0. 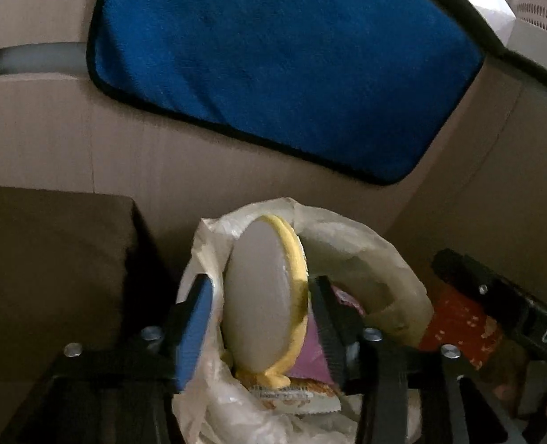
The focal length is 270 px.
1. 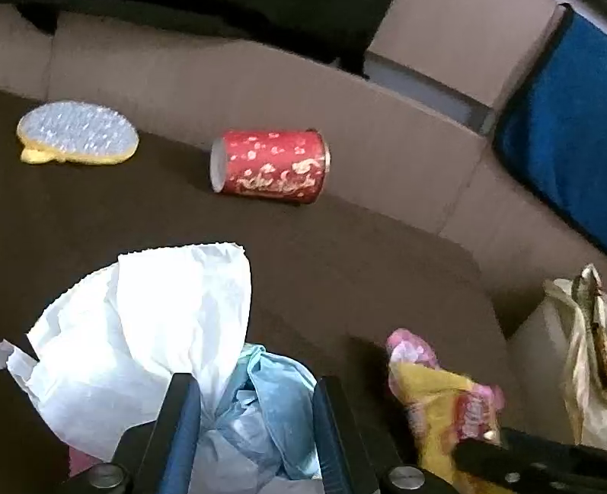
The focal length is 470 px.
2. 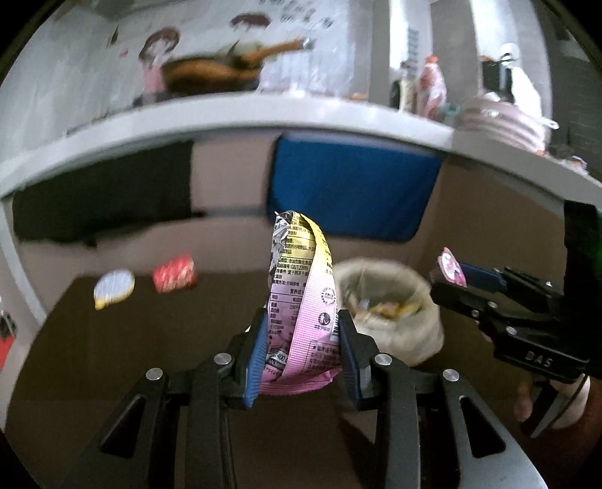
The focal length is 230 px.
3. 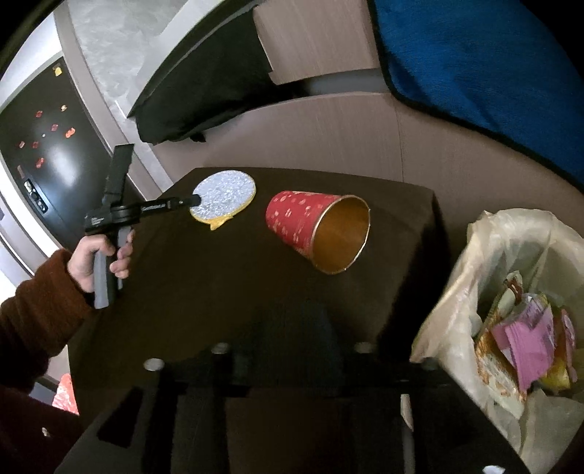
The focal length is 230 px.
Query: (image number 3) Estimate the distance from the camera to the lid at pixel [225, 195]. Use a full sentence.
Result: Measured from the camera, the lid at pixel [225, 195] is 0.326 meters away.
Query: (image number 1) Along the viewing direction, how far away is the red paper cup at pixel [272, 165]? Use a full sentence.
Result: The camera depth at the red paper cup at pixel [272, 165] is 0.366 meters.
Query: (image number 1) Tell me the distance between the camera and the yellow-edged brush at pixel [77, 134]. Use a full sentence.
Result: Relative to the camera, the yellow-edged brush at pixel [77, 134] sits at a depth of 0.346 meters.
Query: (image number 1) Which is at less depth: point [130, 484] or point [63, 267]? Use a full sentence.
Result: Of point [63, 267] and point [130, 484], the one nearer the lens is point [130, 484].
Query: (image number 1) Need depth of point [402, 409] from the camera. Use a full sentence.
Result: Point [402, 409] sits 0.265 meters from the camera.
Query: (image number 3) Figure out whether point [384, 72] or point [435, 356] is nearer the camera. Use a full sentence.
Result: Of point [435, 356] and point [384, 72], the camera is closer to point [435, 356].
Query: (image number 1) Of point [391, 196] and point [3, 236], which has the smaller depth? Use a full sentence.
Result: From the camera's viewpoint, the closer of point [391, 196] and point [3, 236] is point [3, 236].
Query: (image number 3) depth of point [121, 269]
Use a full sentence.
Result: Point [121, 269] sits 0.235 meters from the camera.
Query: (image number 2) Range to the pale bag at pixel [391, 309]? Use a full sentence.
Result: From where the picture was taken, the pale bag at pixel [391, 309] is about 0.441 meters away.
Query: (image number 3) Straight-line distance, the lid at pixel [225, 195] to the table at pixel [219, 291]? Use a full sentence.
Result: The real-world distance between the lid at pixel [225, 195] and the table at pixel [219, 291] is approximately 0.162 meters.
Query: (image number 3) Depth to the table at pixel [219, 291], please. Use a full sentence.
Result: Along the camera's viewing axis, the table at pixel [219, 291] is 0.225 meters out.
